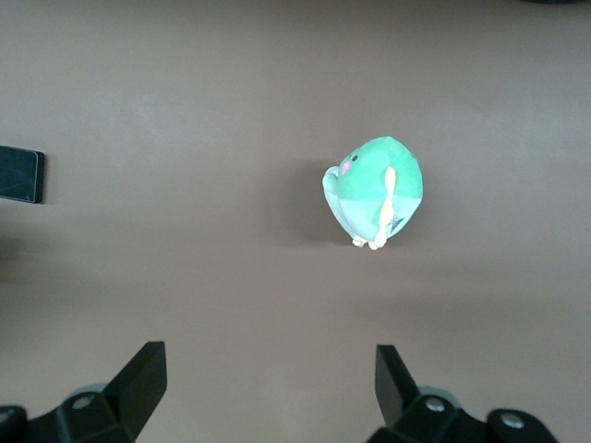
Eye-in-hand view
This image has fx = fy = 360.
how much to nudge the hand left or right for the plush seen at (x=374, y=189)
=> Roughly 10.0 centimetres to the right for the plush seen at (x=374, y=189).
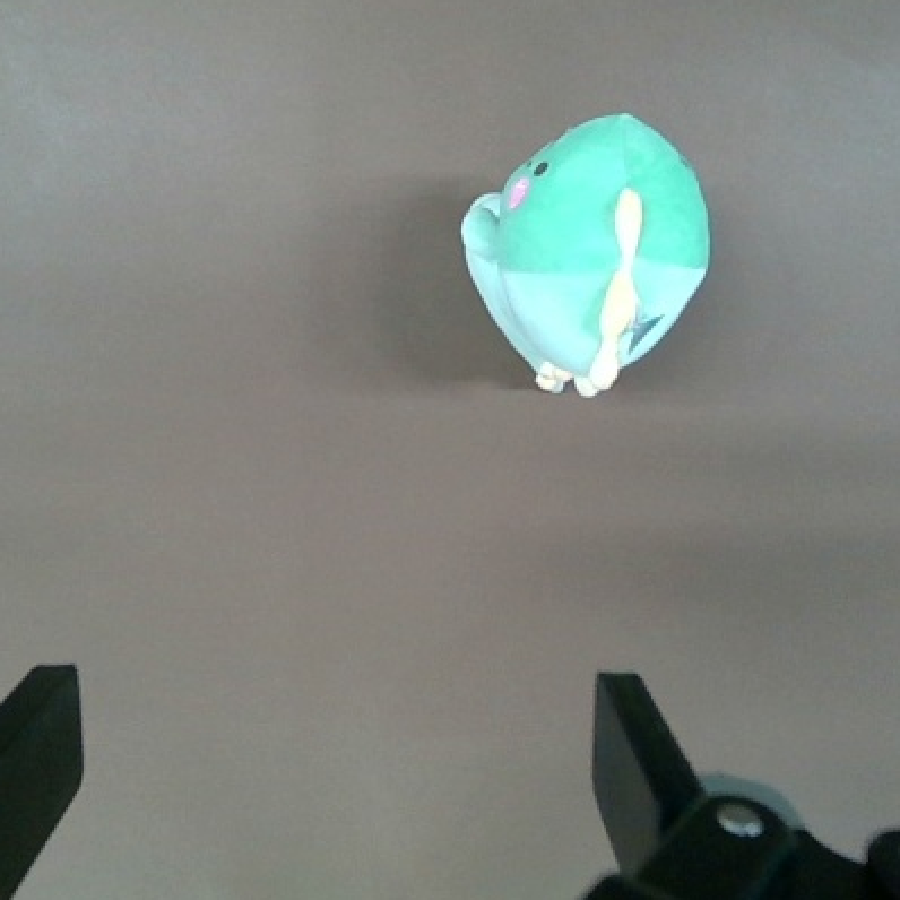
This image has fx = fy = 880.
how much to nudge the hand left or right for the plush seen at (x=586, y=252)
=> Roughly 9.7 centimetres to the right for the plush seen at (x=586, y=252).
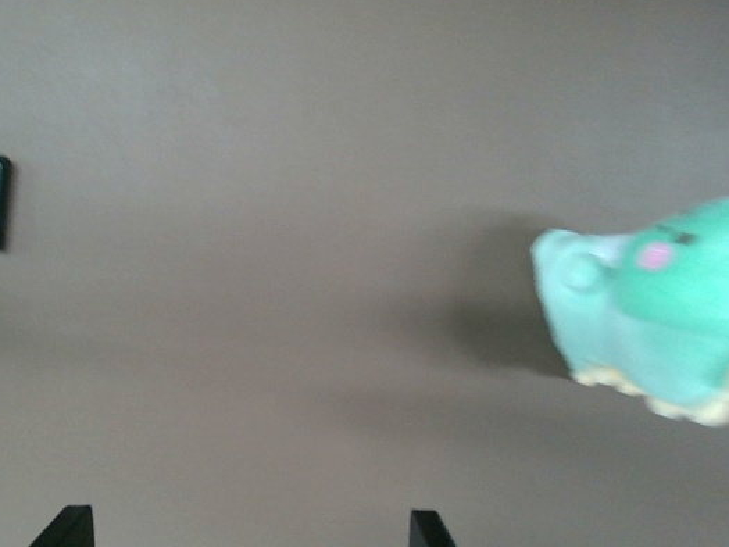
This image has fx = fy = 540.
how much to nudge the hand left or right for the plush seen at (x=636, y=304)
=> Roughly 22.1 centimetres to the right for the plush seen at (x=636, y=304).
